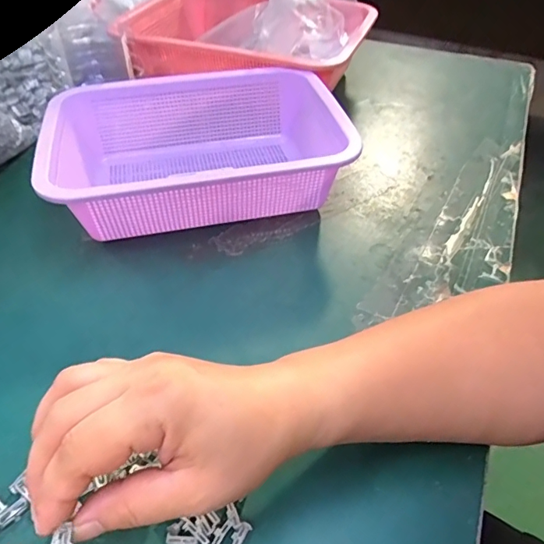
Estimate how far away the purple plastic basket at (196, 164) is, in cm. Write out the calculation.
Opposite edges: (31, 176), (357, 130)
Actual span: about 31.6 cm
Span in the image = sqrt((357 - 31)^2 + (176 - 130)^2) = 329 px
Focal length: about 470 px
Depth = focal length * actual span / span in the image = 470 * 31.6 / 329 = 45.1 cm
